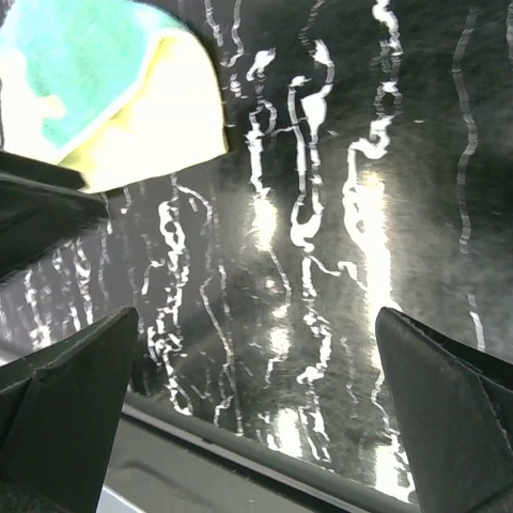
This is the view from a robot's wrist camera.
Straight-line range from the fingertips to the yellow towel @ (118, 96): 25.6 centimetres.
